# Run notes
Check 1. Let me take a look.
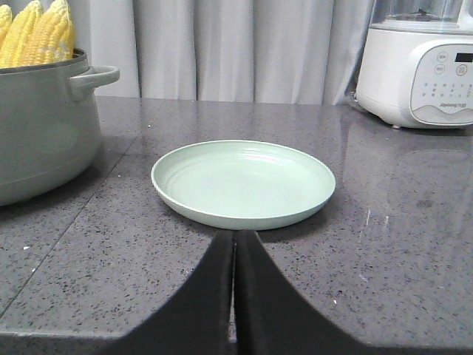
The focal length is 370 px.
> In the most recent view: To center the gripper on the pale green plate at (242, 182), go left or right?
Right
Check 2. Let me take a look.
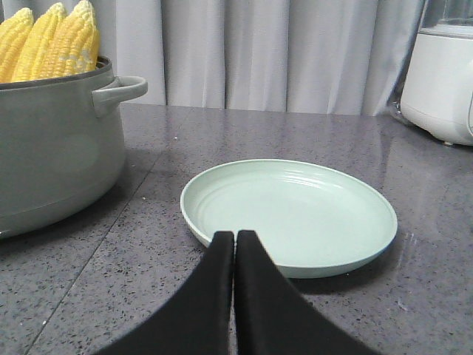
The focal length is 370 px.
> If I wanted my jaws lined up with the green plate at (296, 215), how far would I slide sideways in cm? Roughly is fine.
6 cm right
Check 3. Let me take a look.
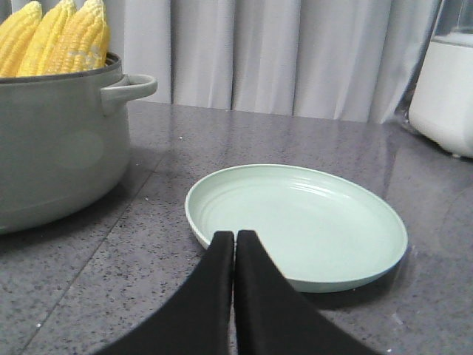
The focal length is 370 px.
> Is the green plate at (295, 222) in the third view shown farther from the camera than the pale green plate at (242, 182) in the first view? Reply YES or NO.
NO
